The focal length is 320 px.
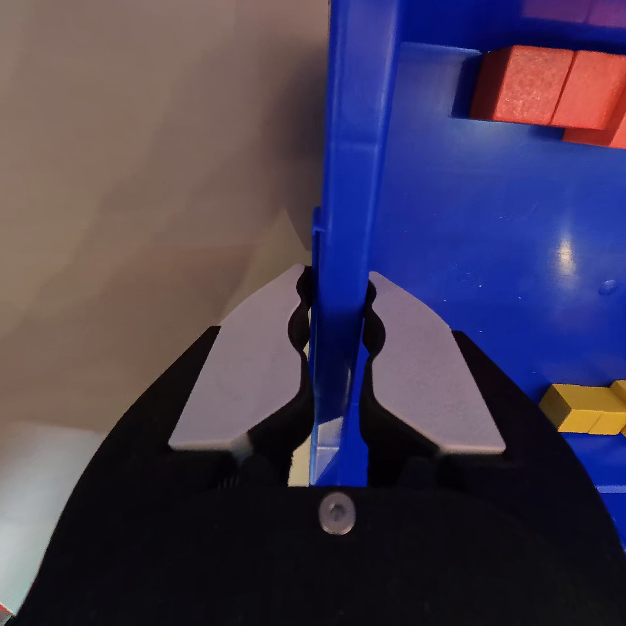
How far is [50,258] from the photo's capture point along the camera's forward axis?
15.5cm

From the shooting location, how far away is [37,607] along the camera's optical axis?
0.164 feet

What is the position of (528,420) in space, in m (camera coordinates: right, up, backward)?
(0.048, -0.023, -0.067)

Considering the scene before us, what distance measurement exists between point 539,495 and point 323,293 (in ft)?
0.239

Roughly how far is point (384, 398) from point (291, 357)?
26 millimetres

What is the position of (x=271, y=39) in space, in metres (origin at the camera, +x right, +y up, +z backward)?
(-0.014, 0.096, -0.105)

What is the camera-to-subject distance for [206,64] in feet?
0.360

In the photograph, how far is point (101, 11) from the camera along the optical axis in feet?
0.338

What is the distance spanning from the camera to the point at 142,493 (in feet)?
0.200

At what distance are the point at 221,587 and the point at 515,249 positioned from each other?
0.161 metres

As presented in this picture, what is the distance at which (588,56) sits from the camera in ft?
0.276

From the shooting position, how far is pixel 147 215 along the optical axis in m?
0.142

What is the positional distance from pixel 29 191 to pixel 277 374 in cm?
13.8

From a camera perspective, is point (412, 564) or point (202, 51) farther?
point (202, 51)

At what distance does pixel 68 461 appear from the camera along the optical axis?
0.244m

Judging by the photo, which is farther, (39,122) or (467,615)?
(39,122)

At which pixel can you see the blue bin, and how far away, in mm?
(531, 241), 140 mm
